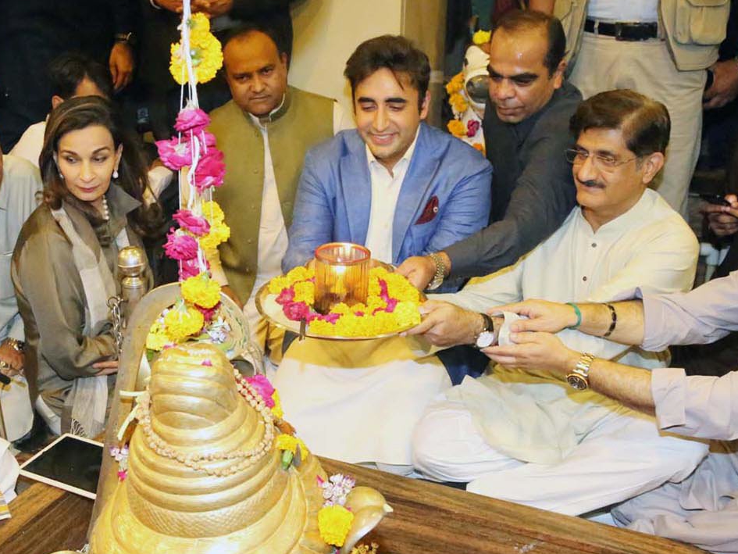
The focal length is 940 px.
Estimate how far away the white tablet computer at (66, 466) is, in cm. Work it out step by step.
Opposite edges: (20, 465), (97, 488)
Real size ≈ 27.0 cm
Size in the image = √((97 − 20)² + (488 − 465)²) = 80 px
Distance from the camera = focal length × real size / size in the image = 940 × 27.0 / 80 = 317.2 cm
